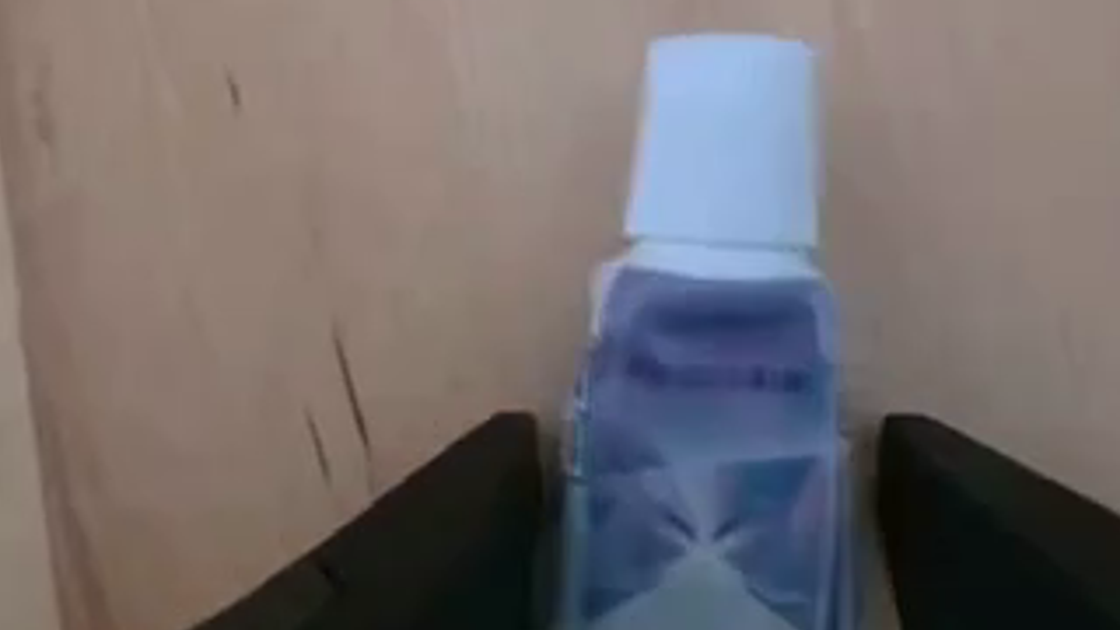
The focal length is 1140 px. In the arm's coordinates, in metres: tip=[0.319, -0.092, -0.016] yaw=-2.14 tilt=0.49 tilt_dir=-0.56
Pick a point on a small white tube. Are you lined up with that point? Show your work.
Small white tube: at (701, 526)
Where the gripper would land: (715, 475)
Offset right in the image: about -0.004 m
Offset up in the image: about -0.003 m
Image right, in the arm's axes = (cos(yaw), sin(yaw)) = (cos(-2.14), sin(-2.14)) = (-0.539, -0.842)
Image up, in the arm's axes = (-sin(yaw), cos(yaw)) = (0.842, -0.539)
Move = offset right * image right + offset up * image up = -0.004 * (-0.539, -0.842) + (-0.003) * (0.842, -0.539) = (0.000, 0.005) m
Goal = tip + move = (0.319, -0.092) + (0.000, 0.005) = (0.319, -0.087) m
Distance to move = sqrt(0.000^2 + 0.005^2) = 0.005 m
Lined up (within 0.02 m)? 0.005 < 0.02, so yes
